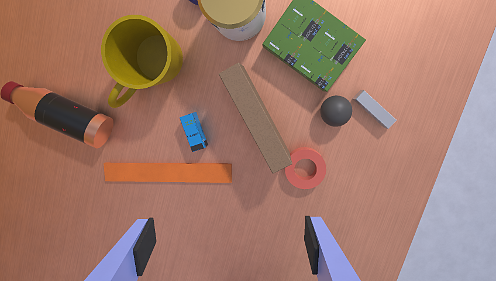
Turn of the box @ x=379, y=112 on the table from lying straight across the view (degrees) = 41
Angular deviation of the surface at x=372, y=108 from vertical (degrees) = 90
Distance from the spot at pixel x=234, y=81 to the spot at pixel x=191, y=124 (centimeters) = 10.3
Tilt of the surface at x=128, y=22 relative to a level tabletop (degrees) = 84
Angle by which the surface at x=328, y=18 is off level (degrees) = 0
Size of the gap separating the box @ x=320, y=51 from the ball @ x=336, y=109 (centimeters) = 0.9
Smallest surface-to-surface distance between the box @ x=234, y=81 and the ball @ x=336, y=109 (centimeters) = 6.2
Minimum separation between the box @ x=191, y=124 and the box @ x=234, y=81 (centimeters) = 6.6
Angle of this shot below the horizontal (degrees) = 80
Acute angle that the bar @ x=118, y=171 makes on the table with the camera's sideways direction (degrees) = 1
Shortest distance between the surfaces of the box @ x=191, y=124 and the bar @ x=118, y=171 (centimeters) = 2.2
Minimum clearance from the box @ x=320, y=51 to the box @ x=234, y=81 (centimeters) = 3.8
